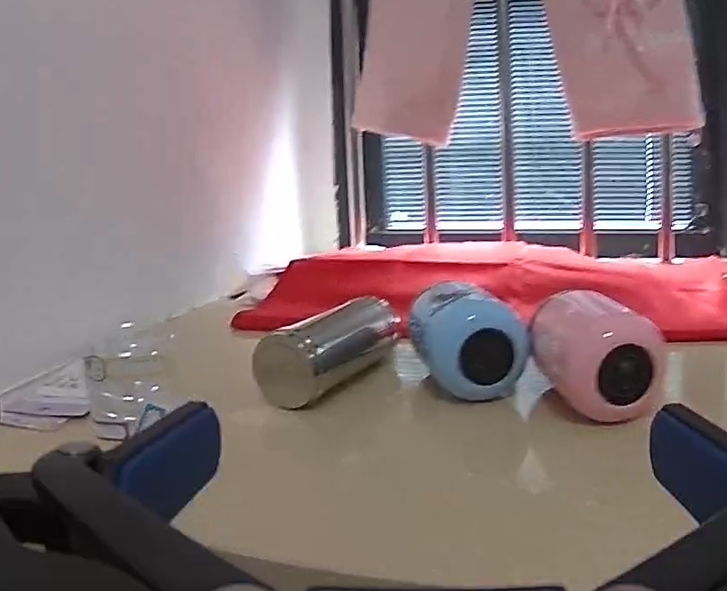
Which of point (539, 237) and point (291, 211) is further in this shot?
point (291, 211)

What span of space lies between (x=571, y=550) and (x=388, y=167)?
97.9 centimetres

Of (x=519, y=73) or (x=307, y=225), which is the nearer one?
(x=519, y=73)

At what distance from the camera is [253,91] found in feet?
3.479

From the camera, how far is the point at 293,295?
2.898 feet

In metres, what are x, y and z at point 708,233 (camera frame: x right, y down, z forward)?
(0.598, -0.103, 1.039)

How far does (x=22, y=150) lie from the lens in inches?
23.61

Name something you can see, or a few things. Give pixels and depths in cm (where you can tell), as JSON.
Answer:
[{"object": "blue cup", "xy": [470, 342], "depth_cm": 50.5}, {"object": "pink cup", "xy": [601, 355], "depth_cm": 43.8}, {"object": "steel cup", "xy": [323, 354], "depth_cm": 53.3}, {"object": "red cloth", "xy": [525, 291]}, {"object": "beige table", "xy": [436, 491], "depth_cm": 39.3}]

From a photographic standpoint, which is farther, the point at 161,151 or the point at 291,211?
the point at 291,211

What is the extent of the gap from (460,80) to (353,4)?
0.919ft

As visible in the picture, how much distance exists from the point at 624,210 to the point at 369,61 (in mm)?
506

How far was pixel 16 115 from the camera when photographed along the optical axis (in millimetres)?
585

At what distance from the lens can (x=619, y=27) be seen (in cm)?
85.6

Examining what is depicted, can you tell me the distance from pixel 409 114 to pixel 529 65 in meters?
0.236

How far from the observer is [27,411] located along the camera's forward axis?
21.01 inches

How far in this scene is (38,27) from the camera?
0.594m

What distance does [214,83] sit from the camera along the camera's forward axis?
943 millimetres

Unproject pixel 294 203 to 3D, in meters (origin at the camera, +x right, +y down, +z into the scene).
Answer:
(-0.131, -0.171, 1.240)
